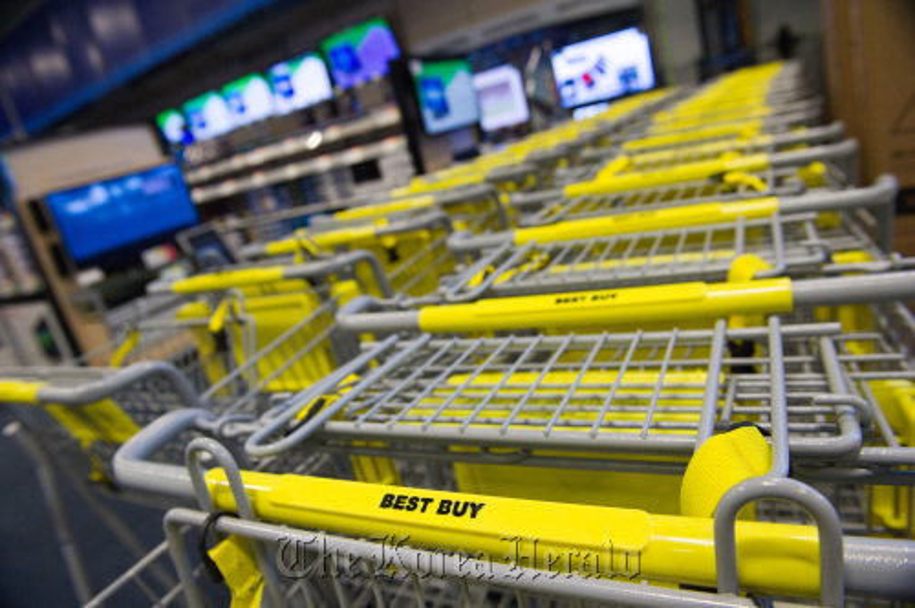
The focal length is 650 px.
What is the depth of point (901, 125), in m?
1.118
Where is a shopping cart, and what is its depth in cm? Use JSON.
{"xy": [678, 246], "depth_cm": 86.1}
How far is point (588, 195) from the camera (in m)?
1.145
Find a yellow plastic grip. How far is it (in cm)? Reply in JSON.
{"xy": [537, 530], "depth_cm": 40.5}
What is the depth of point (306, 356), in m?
1.220
